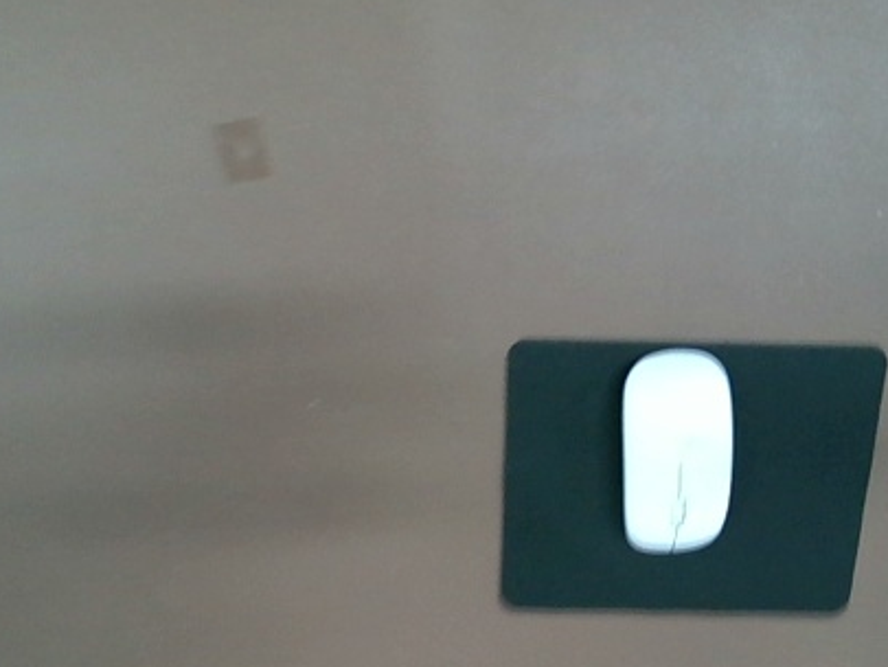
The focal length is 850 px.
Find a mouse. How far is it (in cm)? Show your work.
Pixel: (678, 393)
Opposite edges: (678, 347), (678, 554)
Apparent size = 554 - 347 = 207 px
Real size ≈ 11.7 cm
Distance = focal length * real size / apparent size = 850 * 11.7 / 207 = 48.0 cm
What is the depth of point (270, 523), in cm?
49.2
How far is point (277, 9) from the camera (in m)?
0.412
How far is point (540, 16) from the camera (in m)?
0.411
